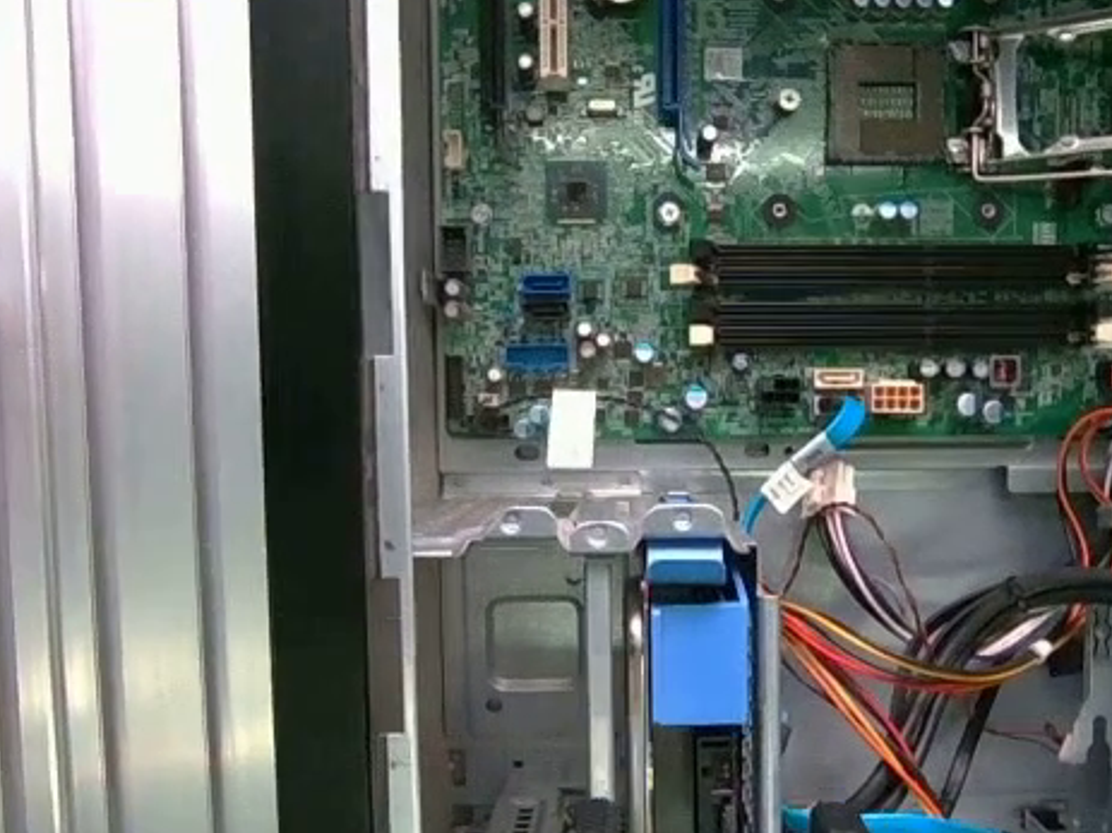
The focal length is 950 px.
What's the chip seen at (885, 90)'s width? About 41 millimetres.
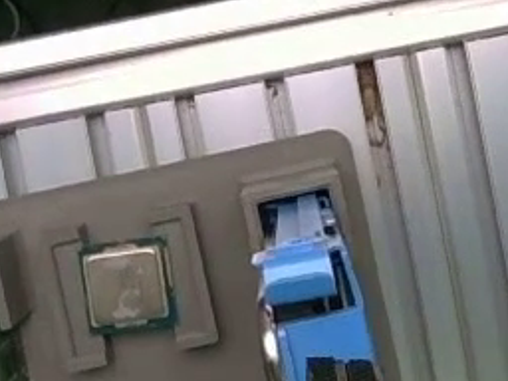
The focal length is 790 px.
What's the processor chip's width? About 35 millimetres.
